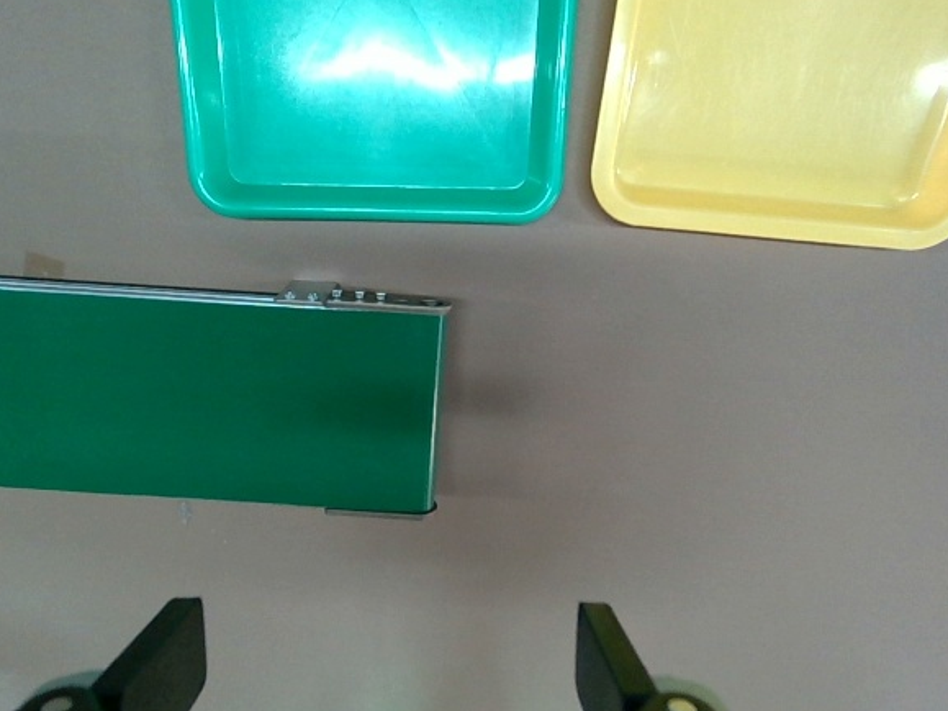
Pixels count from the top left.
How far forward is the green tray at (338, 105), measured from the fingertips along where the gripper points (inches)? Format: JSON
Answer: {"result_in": 11.6}
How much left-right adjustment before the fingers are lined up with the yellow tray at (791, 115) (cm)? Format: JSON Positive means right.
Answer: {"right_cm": 25.5}
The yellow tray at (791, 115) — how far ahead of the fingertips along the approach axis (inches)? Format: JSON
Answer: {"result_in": 11.4}
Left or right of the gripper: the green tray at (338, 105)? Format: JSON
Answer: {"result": "left"}
